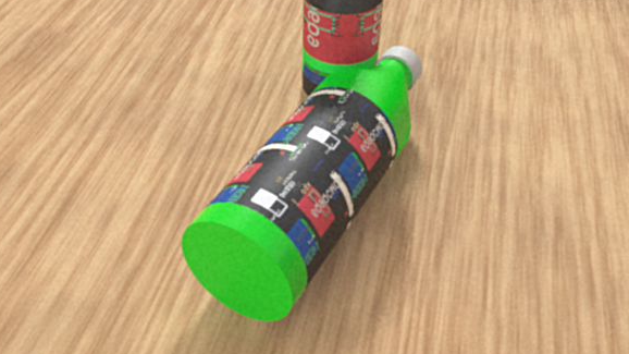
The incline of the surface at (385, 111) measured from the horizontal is 43 deg.
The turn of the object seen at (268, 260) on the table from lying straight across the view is 62 deg.
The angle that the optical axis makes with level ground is 43 deg.
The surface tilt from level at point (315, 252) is 75 deg.
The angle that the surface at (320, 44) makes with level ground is 90 deg.
